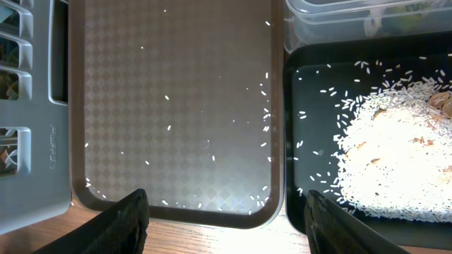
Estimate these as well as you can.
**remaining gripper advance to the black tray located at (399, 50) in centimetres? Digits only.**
16.7

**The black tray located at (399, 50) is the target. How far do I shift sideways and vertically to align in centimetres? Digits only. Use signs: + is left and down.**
(-17.4, -4.6)

